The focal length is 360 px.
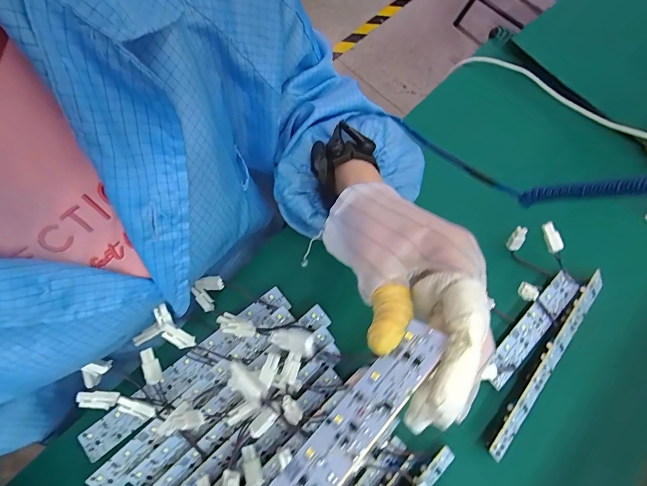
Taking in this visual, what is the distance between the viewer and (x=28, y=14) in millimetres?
134

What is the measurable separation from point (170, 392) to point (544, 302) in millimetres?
340

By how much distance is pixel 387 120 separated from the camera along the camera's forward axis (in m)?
0.31

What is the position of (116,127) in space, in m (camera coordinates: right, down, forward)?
(-0.096, -0.053, 0.167)

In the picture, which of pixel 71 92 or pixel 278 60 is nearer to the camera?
pixel 71 92

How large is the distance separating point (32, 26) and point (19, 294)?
119 mm

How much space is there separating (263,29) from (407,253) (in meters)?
0.18

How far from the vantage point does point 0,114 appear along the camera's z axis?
151mm

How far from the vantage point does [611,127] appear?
40.3 centimetres

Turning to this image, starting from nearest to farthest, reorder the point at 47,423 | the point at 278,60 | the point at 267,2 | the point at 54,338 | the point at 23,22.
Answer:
1. the point at 23,22
2. the point at 54,338
3. the point at 267,2
4. the point at 278,60
5. the point at 47,423

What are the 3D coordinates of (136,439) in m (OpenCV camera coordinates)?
(-0.145, 0.153, 0.280)

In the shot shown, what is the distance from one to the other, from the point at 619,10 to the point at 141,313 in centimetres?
97.8

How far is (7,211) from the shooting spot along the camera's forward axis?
0.563 feet

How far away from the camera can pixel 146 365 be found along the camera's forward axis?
27.6 cm

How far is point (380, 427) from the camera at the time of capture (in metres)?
0.14

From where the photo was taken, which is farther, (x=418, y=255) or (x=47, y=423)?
(x=47, y=423)

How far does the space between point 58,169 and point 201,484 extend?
229mm

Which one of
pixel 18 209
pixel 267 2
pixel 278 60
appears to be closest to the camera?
pixel 18 209

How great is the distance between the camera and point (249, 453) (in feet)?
0.86

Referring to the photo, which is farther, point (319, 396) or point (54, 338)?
point (319, 396)

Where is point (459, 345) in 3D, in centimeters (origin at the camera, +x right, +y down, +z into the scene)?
(5.5, 4.2, 14.7)

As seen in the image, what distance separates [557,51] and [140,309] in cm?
123.0

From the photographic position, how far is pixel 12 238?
17.8 cm
